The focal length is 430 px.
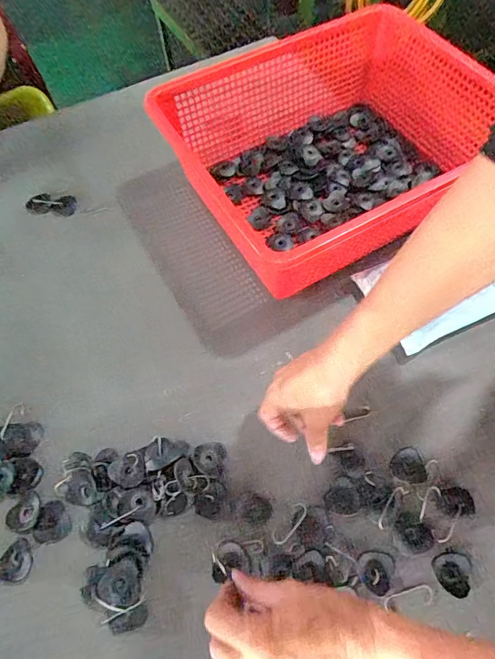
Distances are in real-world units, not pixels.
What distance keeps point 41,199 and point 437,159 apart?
1.866 ft

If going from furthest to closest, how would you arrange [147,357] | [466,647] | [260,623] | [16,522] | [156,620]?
1. [147,357]
2. [16,522]
3. [156,620]
4. [260,623]
5. [466,647]

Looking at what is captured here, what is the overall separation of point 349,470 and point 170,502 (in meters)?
0.178

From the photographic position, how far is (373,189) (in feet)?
1.953

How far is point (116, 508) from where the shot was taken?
16.15 inches

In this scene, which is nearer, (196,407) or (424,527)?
(424,527)

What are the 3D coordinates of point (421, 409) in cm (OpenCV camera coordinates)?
(18.3, 8.5, 45.2)

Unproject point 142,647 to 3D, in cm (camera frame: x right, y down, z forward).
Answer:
(-9.1, 27.4, 36.9)

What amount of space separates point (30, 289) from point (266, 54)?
43.2 centimetres

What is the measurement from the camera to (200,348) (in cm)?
50.2

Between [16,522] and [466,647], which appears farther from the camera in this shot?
[16,522]

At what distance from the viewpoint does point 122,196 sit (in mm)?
614

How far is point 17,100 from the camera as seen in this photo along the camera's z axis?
74.5cm

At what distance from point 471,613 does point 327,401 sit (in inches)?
8.83

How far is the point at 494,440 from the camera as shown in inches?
17.49

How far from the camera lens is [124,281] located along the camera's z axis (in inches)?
21.44

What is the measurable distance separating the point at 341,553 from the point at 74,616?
0.244 meters

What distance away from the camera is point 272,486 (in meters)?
0.422

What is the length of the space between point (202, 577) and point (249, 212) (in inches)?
17.32

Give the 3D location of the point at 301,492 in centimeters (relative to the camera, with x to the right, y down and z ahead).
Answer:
(5.3, 16.0, 41.9)

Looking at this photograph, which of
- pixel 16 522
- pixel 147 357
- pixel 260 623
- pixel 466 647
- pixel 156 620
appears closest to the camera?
pixel 466 647

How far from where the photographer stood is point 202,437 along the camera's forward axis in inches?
17.59
